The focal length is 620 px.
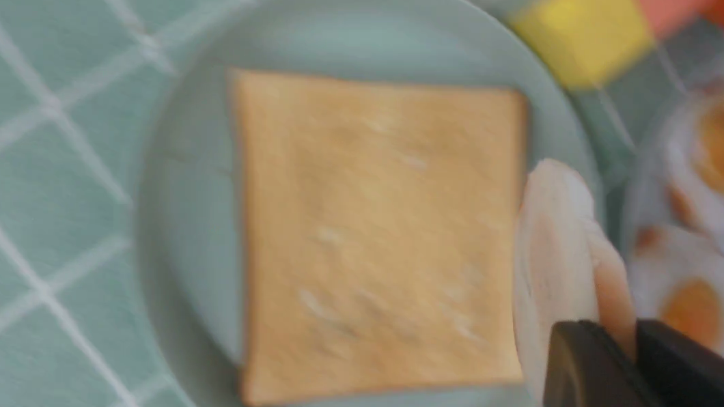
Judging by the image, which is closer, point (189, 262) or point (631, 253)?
point (189, 262)

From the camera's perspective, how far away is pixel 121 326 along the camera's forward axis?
22.6 centimetres

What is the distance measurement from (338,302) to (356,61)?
98 mm

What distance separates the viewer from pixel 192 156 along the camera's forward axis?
23.3 centimetres

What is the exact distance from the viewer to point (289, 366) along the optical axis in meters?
0.222

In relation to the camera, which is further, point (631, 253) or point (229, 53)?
point (631, 253)

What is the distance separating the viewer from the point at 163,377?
0.230 metres

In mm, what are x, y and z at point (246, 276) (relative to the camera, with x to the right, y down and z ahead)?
(-42, 27, 227)

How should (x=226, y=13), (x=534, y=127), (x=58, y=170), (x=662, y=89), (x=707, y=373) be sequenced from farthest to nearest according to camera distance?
(x=662, y=89) > (x=534, y=127) > (x=226, y=13) > (x=58, y=170) > (x=707, y=373)

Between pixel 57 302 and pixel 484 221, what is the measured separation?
16.1 cm

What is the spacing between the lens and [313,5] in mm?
239

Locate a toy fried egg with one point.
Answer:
(557,270)

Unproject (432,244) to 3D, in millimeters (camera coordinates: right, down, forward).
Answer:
(27, 16, 239)

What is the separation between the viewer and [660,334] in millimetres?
100

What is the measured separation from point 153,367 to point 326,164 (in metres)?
0.099

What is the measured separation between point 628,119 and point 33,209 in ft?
0.838

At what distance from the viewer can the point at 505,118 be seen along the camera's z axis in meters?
0.254

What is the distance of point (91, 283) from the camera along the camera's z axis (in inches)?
8.80
